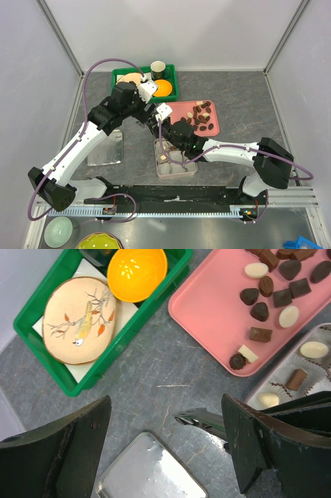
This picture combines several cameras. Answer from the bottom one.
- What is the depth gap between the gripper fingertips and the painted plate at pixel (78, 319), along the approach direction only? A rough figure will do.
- 0.31 meters
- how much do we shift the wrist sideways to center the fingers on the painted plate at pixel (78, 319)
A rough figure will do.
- 0.20 meters left
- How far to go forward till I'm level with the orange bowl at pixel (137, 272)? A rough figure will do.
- 0.34 meters
